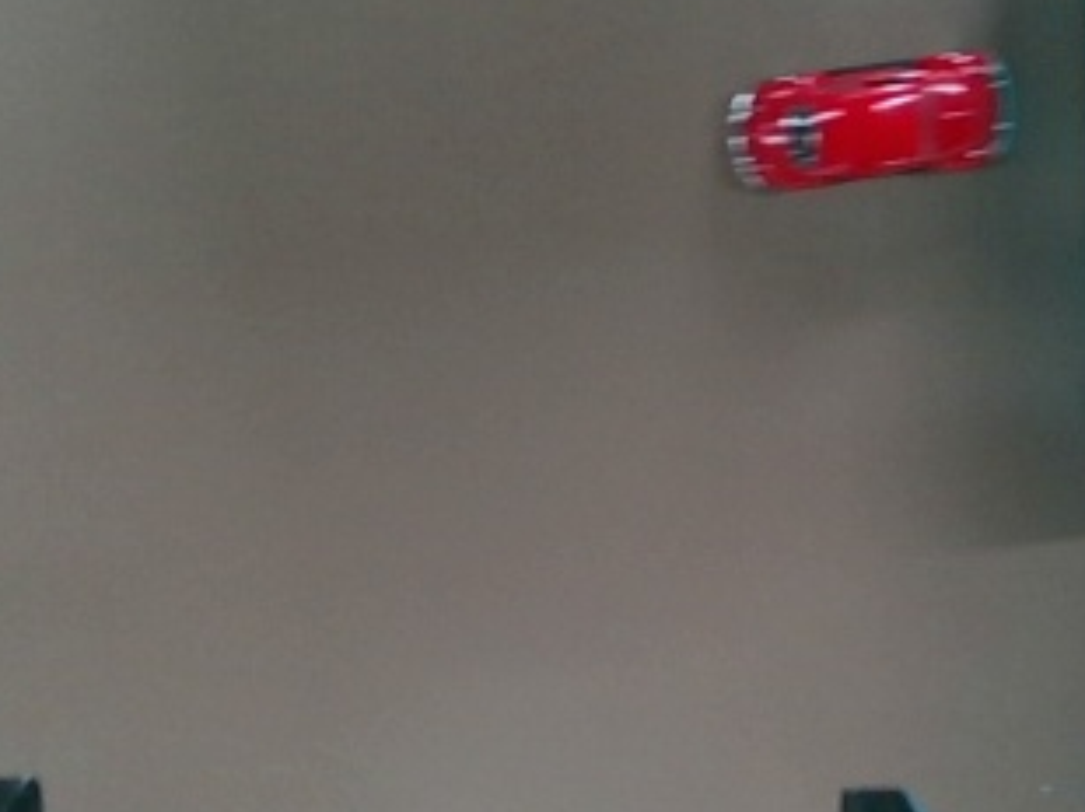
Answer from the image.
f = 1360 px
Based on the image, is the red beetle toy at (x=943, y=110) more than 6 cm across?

no

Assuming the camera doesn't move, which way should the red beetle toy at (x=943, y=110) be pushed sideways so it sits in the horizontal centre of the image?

left

